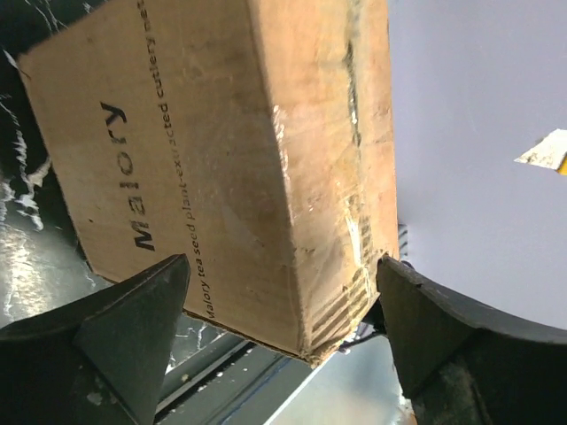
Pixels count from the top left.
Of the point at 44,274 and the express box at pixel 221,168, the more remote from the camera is the point at 44,274.
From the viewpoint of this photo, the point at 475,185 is 28.5 inches away.
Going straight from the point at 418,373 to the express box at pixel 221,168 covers 3.9 inches.
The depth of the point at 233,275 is 6.3 inches.
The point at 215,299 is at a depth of 6.9 inches.
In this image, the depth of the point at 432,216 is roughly 31.3 inches.
